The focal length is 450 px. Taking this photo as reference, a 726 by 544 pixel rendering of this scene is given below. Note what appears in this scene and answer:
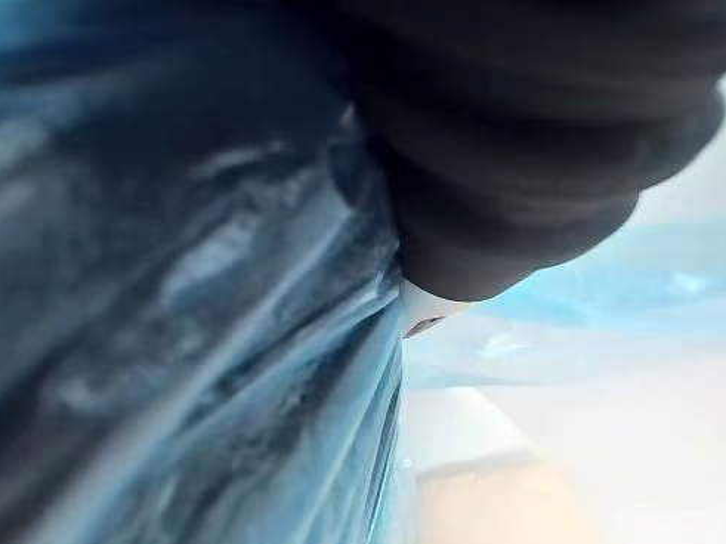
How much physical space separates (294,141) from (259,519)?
0.06 meters

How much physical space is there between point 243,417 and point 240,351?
1.1 cm

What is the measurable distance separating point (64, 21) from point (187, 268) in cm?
3.8

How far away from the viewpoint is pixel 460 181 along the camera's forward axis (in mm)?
65

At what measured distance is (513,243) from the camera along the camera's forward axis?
72 millimetres

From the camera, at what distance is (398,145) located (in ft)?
0.22

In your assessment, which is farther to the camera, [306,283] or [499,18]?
[306,283]

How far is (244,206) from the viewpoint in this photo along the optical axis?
7.0 centimetres

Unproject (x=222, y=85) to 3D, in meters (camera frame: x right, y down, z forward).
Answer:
(-0.022, -0.030, 0.069)

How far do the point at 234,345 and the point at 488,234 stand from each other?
1.72 inches

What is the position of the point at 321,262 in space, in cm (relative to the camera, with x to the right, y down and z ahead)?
(-0.7, -0.2, 7.7)

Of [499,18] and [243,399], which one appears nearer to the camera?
[499,18]

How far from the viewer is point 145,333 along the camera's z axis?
6.1cm

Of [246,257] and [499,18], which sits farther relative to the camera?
[246,257]

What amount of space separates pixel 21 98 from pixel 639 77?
0.243 ft

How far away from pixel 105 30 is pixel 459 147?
53 mm

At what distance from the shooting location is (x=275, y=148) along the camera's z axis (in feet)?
0.24

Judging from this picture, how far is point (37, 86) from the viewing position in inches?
2.23

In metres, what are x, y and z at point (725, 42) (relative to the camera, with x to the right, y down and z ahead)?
(0.036, -0.023, 0.046)

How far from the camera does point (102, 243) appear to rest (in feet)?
0.19

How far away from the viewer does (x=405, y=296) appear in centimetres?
9.2
